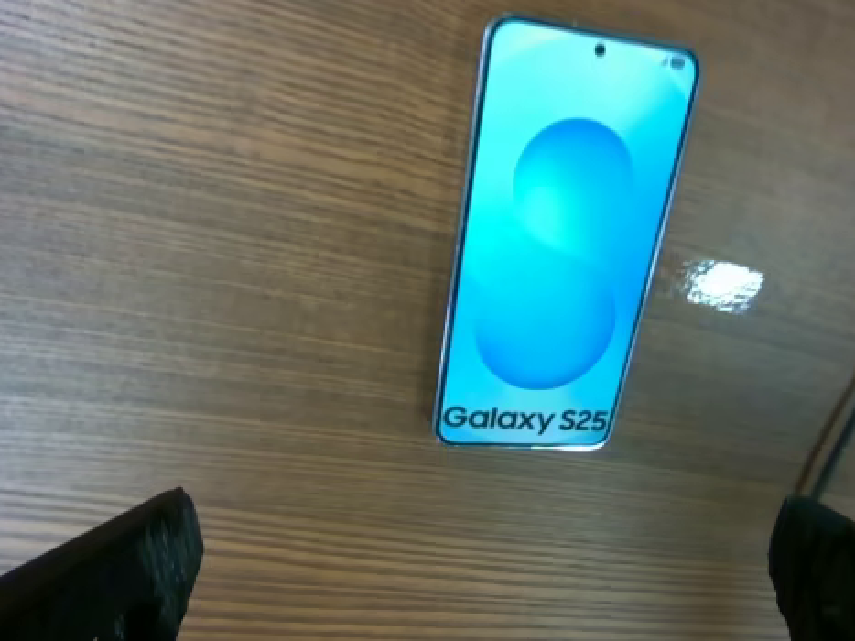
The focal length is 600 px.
longest extent of the phone = 143 millimetres
the phone physical width = 68 millimetres
distance from camera to the phone = 180 millimetres
